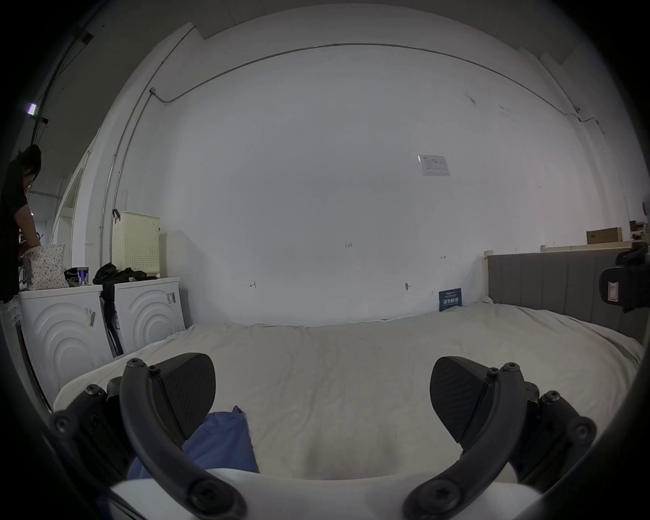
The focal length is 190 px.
camera to the point at (479, 201) distance pls
Report lengths in mm. Number only.
=> 1054
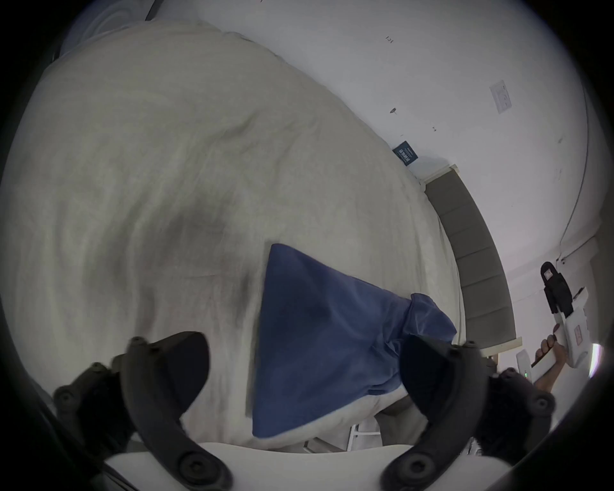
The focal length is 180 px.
camera to the point at (248, 300) distance pls
Report lengths in mm. Number only.
=> 146
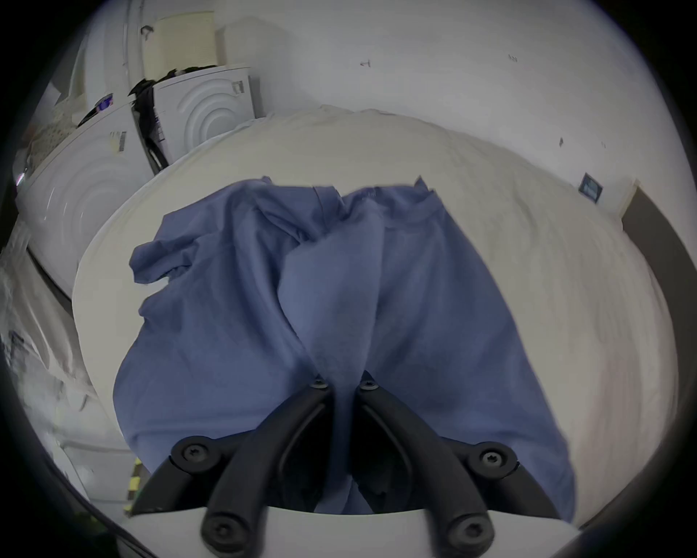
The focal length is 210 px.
camera to the point at (381, 246) distance pls
Report lengths in mm. Number only.
=> 170
